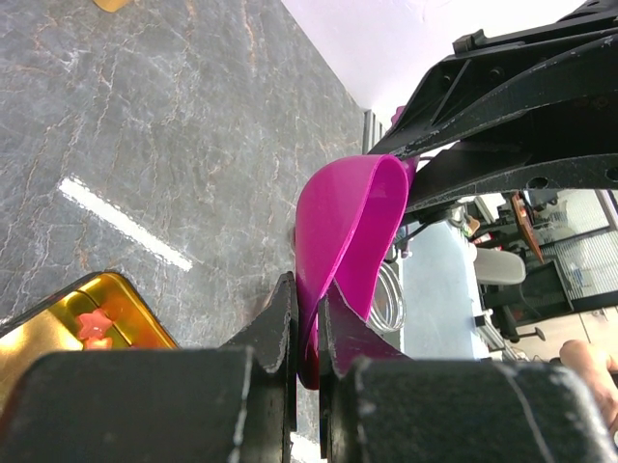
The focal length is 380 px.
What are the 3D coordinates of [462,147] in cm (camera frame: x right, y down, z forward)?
(8.9, -5.2, 22.9)

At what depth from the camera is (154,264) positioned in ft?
0.989

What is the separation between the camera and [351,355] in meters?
0.072

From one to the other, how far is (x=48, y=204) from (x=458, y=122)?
26.2cm

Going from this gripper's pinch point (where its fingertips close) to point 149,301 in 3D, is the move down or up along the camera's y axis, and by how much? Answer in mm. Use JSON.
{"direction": "down", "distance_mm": 34}

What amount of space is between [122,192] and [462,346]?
75.4 cm

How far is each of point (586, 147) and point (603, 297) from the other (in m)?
3.746

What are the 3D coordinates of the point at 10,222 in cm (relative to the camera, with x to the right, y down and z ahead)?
(-18.9, -0.7, 23.2)

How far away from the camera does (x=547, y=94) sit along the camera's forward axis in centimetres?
16.8

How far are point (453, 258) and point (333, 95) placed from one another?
1.769 ft

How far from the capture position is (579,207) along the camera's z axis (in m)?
3.392

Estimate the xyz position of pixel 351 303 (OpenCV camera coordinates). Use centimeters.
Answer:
(1.7, 3.2, 17.2)

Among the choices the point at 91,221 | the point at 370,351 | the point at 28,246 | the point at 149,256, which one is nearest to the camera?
the point at 370,351

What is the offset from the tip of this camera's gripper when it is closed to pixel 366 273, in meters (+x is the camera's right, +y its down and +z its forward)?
(0.027, 0.001, 0.036)

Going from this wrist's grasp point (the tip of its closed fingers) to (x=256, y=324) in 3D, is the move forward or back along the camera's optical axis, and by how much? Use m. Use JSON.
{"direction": "back", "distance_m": 0.057}

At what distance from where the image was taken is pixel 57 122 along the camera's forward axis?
0.909 feet

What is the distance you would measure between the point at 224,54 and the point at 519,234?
3359 mm

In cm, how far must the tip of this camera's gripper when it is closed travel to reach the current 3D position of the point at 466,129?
10.8

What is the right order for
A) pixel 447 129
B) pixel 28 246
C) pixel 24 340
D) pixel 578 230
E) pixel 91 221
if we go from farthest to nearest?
1. pixel 578 230
2. pixel 91 221
3. pixel 28 246
4. pixel 24 340
5. pixel 447 129

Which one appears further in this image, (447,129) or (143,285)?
(143,285)

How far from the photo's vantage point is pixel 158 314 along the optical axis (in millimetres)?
290

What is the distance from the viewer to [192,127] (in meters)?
0.388

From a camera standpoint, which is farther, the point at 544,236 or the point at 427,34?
the point at 544,236

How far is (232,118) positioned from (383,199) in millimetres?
306

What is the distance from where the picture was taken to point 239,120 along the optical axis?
1.500 ft

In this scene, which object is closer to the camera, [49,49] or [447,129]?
[447,129]

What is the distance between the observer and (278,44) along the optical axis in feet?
2.000
